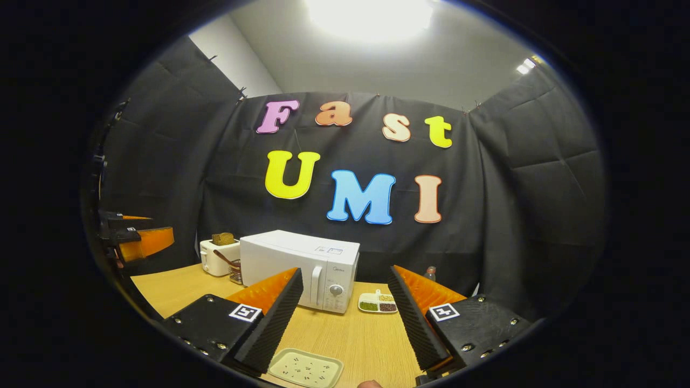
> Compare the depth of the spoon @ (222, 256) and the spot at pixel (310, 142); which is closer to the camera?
spoon @ (222, 256)
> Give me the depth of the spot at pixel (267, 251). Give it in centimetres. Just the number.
47.7
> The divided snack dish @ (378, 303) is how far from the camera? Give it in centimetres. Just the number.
52.7
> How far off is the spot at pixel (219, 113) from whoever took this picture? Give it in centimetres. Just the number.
95.8
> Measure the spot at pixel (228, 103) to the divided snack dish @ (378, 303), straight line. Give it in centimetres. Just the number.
186.3
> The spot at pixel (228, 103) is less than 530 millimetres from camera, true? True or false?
False.
